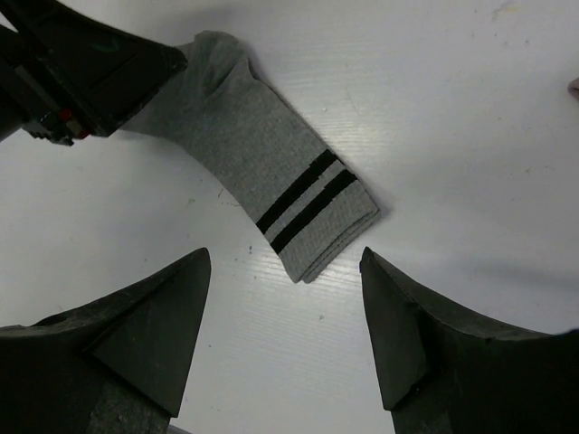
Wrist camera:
How far back from the lens is the point at x=137, y=184?
Answer:
32.7 cm
At what distance from the camera does the point at x=357, y=269 appear?
Answer:
24.4 cm
Depth reading at the point at x=78, y=237?
Answer:
37.0 cm
I want to know how far the point at x=216, y=37 is from the camera.
Answer:
26.6 cm
What distance separates the point at x=319, y=304 from the camera?
Answer:
25.9 cm
camera to the point at x=438, y=401 distance pls
Answer:
6.7 cm
Camera-to-point at x=361, y=177 range?
Answer:
23.8 cm
From the point at x=78, y=237, how far is the point at x=319, y=304?
Answer:
27.4 cm
